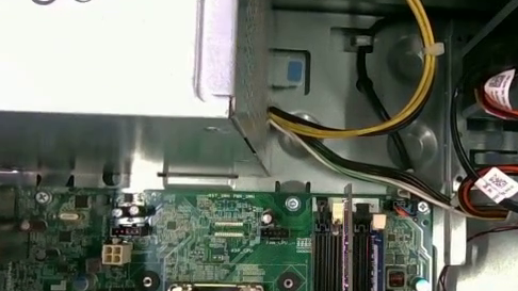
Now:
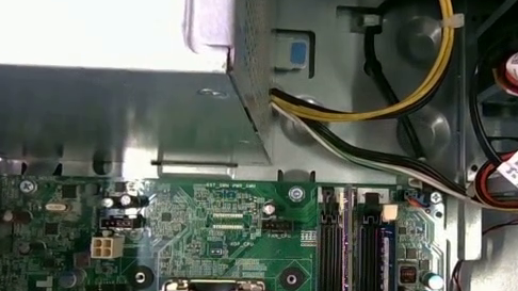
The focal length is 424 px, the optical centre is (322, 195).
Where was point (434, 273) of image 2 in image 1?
[421, 277]
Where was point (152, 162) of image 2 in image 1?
[158, 174]
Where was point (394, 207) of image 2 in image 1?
[383, 216]
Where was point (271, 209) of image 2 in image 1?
[269, 218]
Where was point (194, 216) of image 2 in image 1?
[197, 225]
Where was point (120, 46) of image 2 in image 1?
[141, 96]
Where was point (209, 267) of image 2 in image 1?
[211, 271]
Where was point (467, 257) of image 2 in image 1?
[452, 262]
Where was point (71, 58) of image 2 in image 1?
[101, 106]
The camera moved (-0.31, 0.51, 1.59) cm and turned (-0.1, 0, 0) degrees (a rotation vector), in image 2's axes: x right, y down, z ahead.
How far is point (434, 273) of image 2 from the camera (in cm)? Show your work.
In image 1: (421, 277)
Lens distortion: small
With the camera's turn undone = (421, 277) rotated by (0.1, 0, 0) degrees = (421, 276)
Disparity in x = 421 − 434 = -13 px
Pixels from centre = 421 − 322 = 99 px
Depth = (focal length × move right − pixels from centre × move ahead) / disparity = (424 × (-0.31) − 99 × 1.59) / (-13) = (-131.44 − 157.41) / (-13) = -288.85 / (-13) = 22.2 cm
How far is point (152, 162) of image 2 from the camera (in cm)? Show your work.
In image 1: (158, 174)
Lens distortion: small
With the camera's turn undone = (158, 174) rotated by (0.1, 0, 0) degrees = (158, 173)
Disparity in y = 173 − 162 = 11 px
Pixels from centre = 173 − 195 = -22 px
Depth = (focal length × move down − pixels from centre × move ahead) / disparity = (424 × 0.51 − (-22) × 1.59) / 11 = (216.24 − (-34.98)) / 11 = 251.22 / 11 = 22.8 cm
